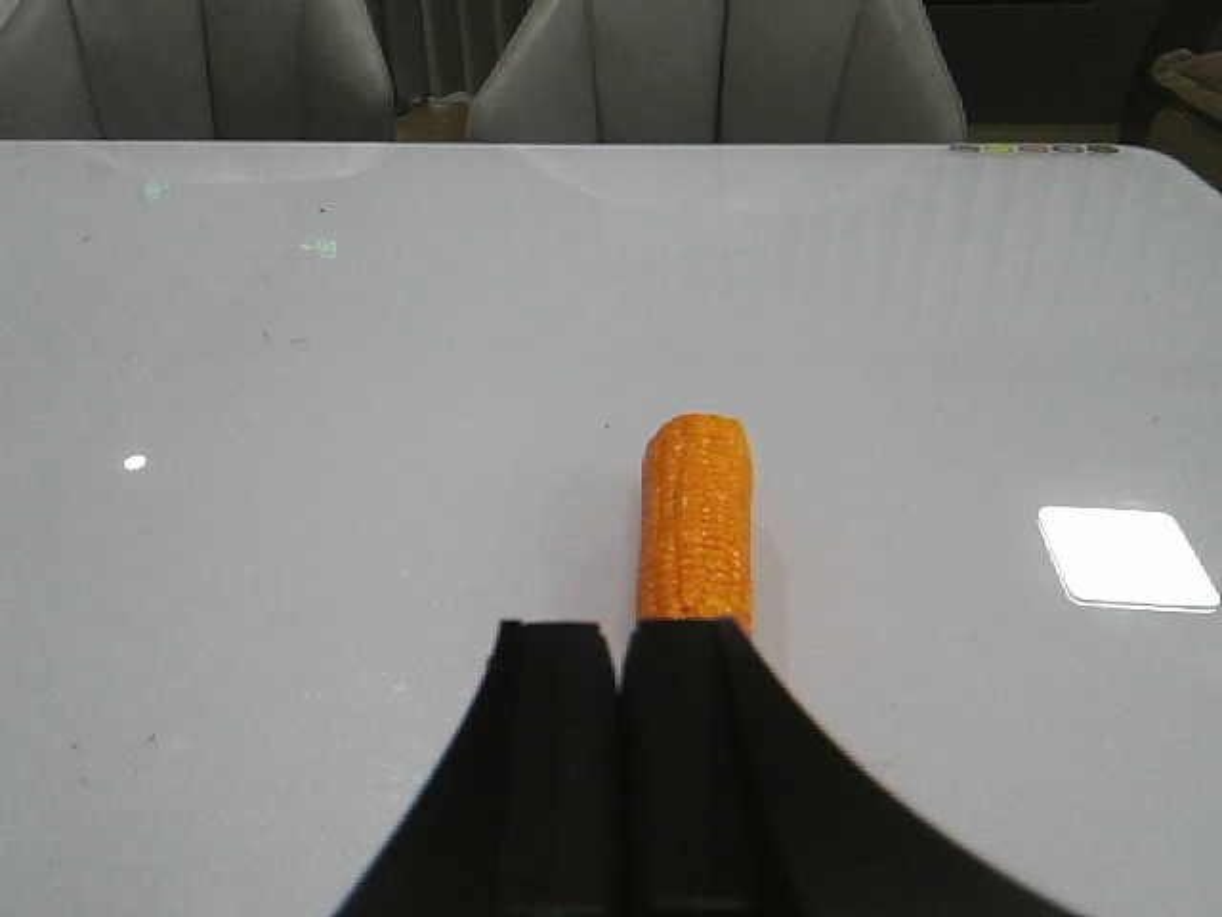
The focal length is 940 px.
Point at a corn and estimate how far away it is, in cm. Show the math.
Position in the image: (697, 516)
Edge pixels: (643, 523), (752, 524)
Span in pixels = √((752 - 643)² + (524 - 523)²) = 109 px
Physical span ≈ 3.9 cm
Distance = focal length × physical span / span in pixels = 940 × 3.9 / 109 = 33.6 cm
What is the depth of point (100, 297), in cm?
59.1
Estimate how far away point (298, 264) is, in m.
0.63
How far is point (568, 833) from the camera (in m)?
0.08
